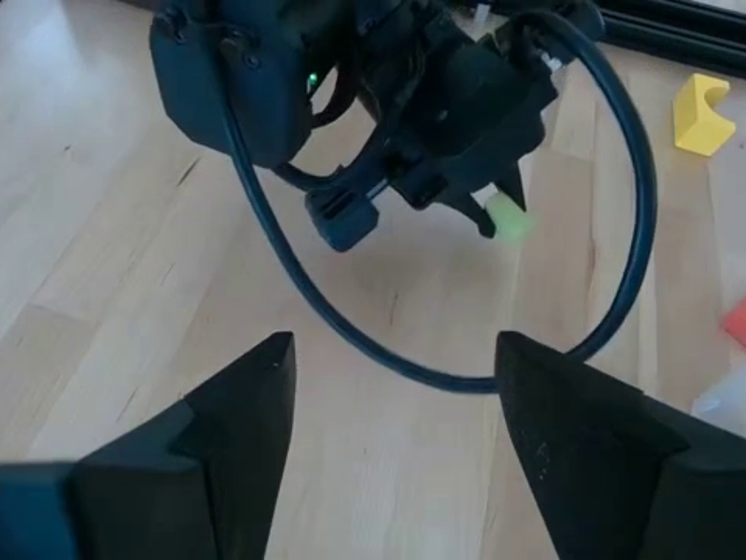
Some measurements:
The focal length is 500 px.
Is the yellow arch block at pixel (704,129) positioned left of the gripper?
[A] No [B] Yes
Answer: A
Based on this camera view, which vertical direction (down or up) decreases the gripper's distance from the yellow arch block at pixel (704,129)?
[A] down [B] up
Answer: B
